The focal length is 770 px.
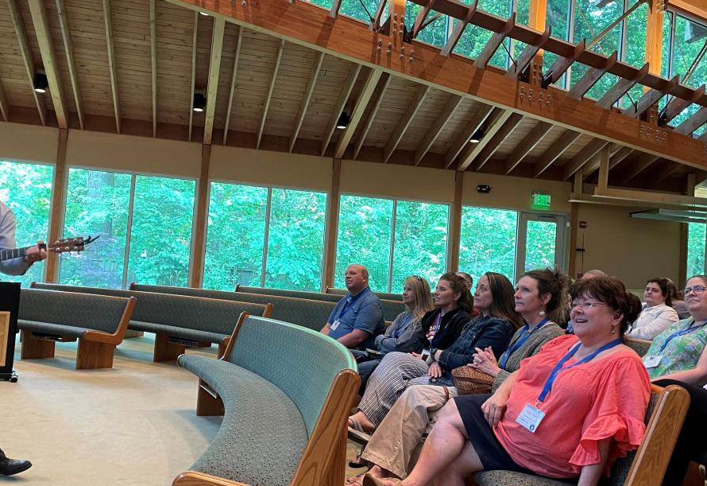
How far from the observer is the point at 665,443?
227 cm

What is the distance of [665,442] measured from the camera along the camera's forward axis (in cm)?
227

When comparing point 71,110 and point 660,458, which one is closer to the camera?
point 660,458

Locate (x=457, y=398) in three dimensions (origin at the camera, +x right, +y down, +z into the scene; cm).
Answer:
(39, 58, 293)

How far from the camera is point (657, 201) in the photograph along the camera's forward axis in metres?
12.0

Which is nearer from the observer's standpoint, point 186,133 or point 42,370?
point 42,370

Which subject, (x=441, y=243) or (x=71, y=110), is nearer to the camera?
(x=71, y=110)

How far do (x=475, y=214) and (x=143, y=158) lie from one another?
5.68 meters

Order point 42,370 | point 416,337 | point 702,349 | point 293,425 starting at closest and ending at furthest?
point 293,425
point 702,349
point 416,337
point 42,370

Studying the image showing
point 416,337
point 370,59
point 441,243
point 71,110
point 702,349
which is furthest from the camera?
point 441,243

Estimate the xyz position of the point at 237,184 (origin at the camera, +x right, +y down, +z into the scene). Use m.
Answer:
(-1.83, -0.93, 12.08)

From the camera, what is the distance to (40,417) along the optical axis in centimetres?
442

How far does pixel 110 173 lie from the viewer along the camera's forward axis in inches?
454

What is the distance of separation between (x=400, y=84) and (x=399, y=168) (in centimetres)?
242

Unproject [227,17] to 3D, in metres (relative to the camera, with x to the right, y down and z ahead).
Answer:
(-1.19, -2.12, 7.16)

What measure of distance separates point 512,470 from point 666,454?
0.54 metres

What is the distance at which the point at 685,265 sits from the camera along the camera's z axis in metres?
14.8

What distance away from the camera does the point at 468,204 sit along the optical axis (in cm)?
1336

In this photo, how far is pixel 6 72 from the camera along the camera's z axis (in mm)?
10081

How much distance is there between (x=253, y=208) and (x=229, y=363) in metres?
7.72

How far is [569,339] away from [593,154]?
10.7m

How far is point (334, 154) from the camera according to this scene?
1248 cm

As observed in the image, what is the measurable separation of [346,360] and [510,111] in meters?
7.60
